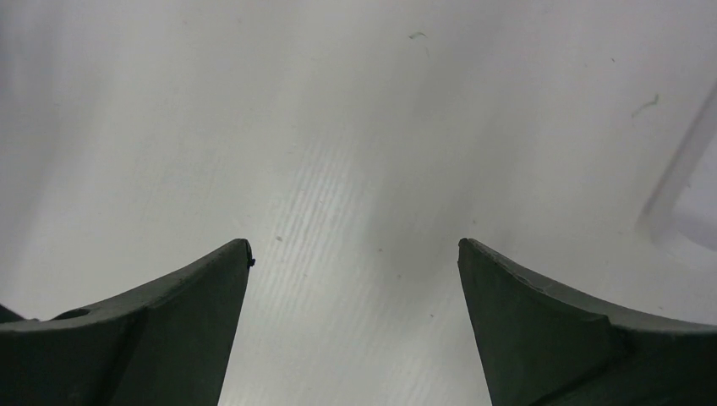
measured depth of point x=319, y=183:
24.1cm.
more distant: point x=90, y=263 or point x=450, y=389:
Point x=90, y=263.
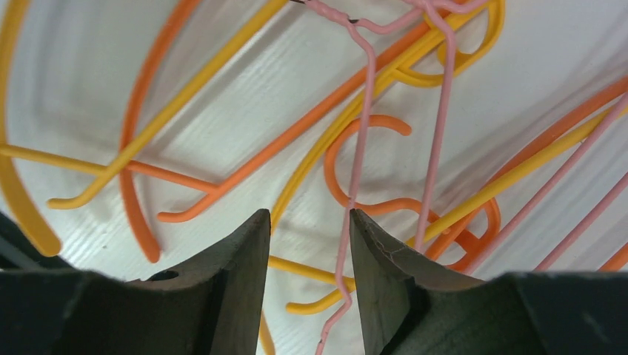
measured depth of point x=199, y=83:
16.9cm.
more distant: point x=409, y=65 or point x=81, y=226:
Point x=81, y=226.
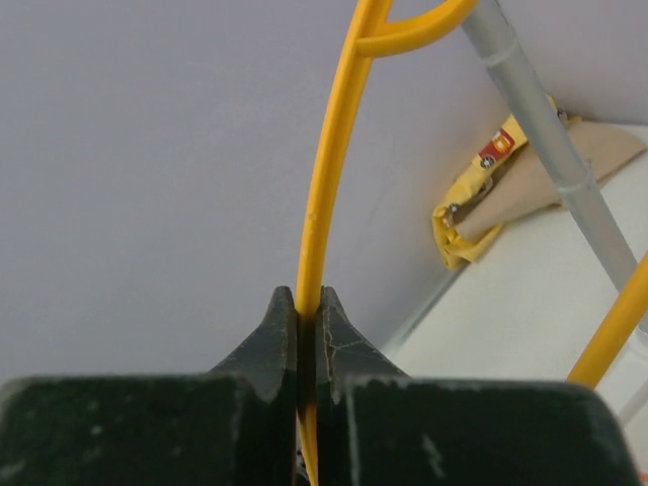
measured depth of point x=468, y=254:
65.7cm.
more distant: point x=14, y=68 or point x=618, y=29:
Point x=618, y=29.
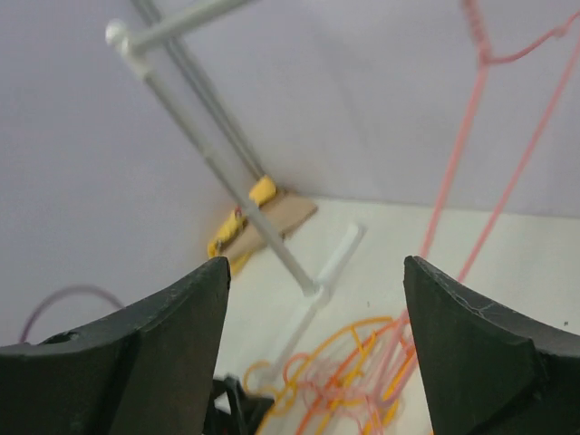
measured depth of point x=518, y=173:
61.4cm.
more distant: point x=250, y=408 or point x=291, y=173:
Point x=291, y=173.
